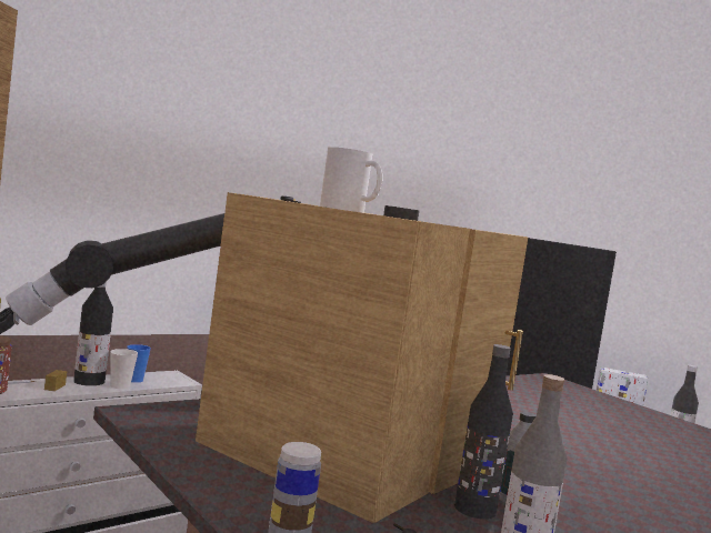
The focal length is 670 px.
Farther one, the bottle seen at (538, 468) or the mug seen at (348, 179)?
A. the mug
B. the bottle
Answer: A
What distance separates the bottle seen at (538, 468) from the jar seen at (296, 489)?
A. 0.73 m
B. 0.35 m
C. 1.52 m
D. 0.17 m
Answer: B
Find the difference in distance from the camera, point (162, 418) versus the jar seen at (296, 489).
A. 0.16 m
B. 0.34 m
C. 0.49 m
D. 0.23 m
Answer: C
Determine the additional camera distance of point (57, 288) over point (489, 510).
A. 0.24 m
B. 0.57 m
C. 0.37 m
Answer: A
What distance is point (216, 229) from the camera at?
A. 1.49 m
B. 0.69 m
Answer: A
How much distance separates the camera from point (211, 419)?
A. 1.31 m
B. 0.88 m
Answer: A
Which one is closer up, point (54, 300) or point (346, 275)?
A. point (54, 300)
B. point (346, 275)
Answer: B
Taking depth into account, what's the distance between the mug seen at (348, 179) and point (211, 419)?
A. 1.00 m
B. 1.85 m
C. 0.54 m
Answer: C
